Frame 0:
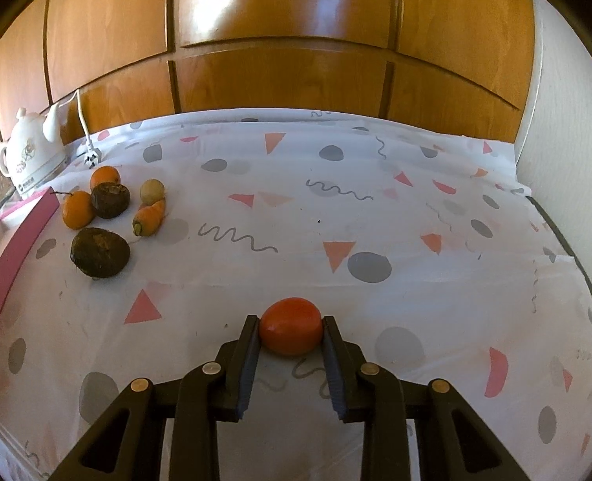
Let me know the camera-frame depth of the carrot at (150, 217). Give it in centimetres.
16.7 cm.
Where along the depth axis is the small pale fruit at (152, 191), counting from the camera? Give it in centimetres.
19.5 cm.
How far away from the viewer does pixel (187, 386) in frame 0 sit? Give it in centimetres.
6.1 cm.
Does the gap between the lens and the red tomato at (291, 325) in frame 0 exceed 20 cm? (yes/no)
No.
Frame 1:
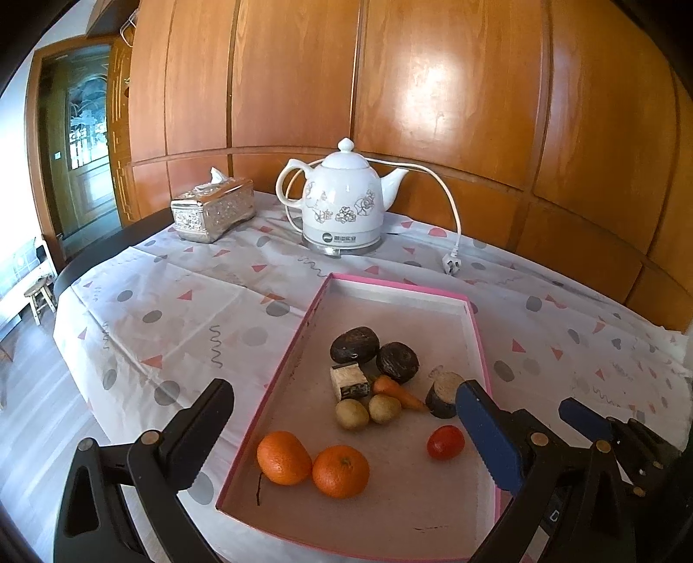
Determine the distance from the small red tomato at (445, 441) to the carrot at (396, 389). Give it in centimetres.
6.4 cm.
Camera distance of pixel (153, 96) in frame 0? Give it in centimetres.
34.5 cm.
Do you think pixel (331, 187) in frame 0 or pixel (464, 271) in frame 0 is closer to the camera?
Pixel (464, 271) in frame 0.
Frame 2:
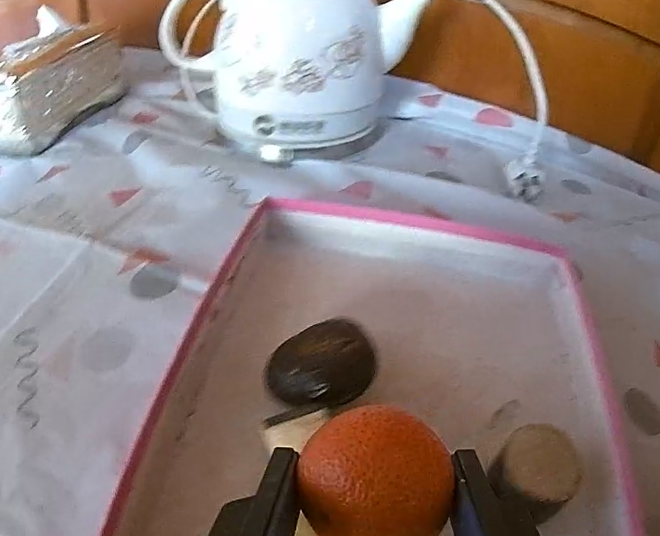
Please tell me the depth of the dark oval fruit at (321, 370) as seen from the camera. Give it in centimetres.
18.1 cm.
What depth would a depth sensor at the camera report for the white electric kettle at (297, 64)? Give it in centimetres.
34.0 cm.
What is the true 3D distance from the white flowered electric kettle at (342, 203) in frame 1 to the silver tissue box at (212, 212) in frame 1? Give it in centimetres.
26.6 cm.
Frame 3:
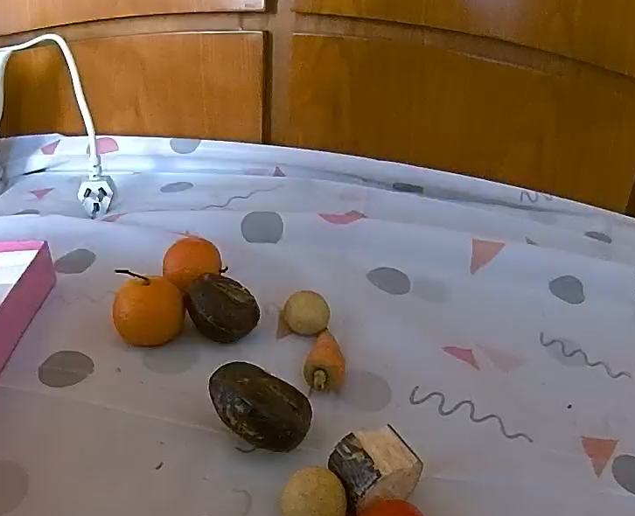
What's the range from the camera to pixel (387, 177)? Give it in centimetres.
51.5 cm.
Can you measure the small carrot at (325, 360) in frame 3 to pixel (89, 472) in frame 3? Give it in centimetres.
12.4 cm.
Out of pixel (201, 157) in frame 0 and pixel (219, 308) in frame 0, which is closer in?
Pixel (219, 308) in frame 0.
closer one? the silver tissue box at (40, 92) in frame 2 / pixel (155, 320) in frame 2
Pixel (155, 320) in frame 2.
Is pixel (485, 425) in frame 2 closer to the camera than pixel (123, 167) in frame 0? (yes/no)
Yes.
